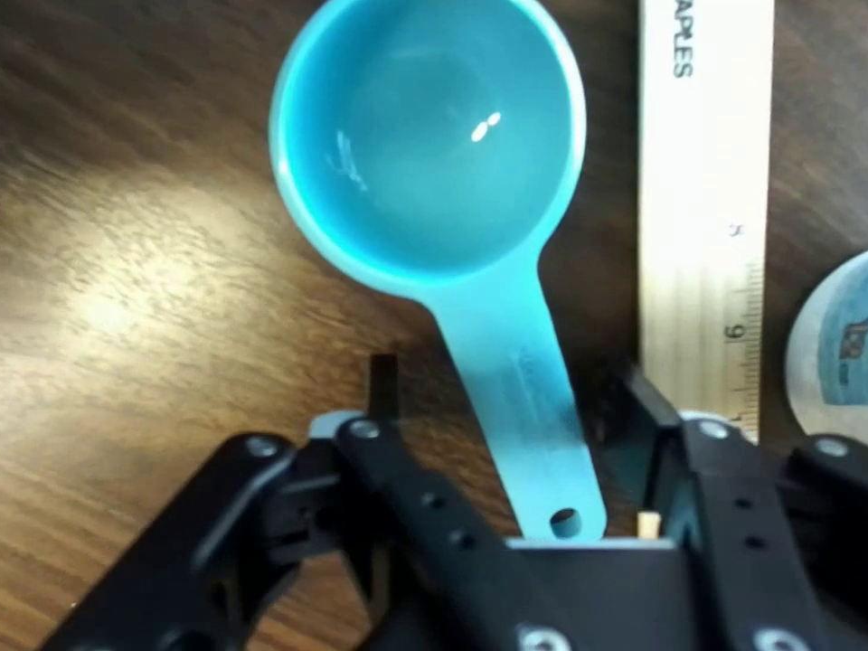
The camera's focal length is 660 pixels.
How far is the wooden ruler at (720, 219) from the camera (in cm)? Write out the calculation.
True span ≈ 2.9 cm
Endpoints: (639, 219), (765, 219)
Span in the image = 765 - 639 = 126 px
Depth = focal length * true span / span in the image = 660 * 2.9 / 126 = 15.2 cm
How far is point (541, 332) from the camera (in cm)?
14.8
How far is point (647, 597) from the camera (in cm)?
8.7
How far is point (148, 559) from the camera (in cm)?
9.1
